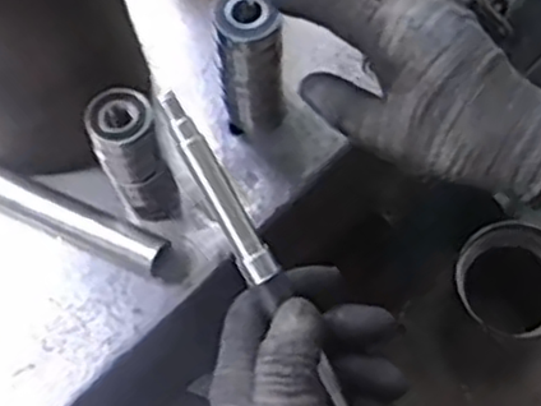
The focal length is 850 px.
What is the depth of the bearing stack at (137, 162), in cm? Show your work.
Edges: (112, 87), (155, 222)
True span ≈ 8.1 cm
Span in pixels = sqrt((155 - 112)^2 + (222 - 87)^2) = 142 px
Distance = focal length * true span / span in pixels = 850 * 8.1 / 142 = 48.5 cm
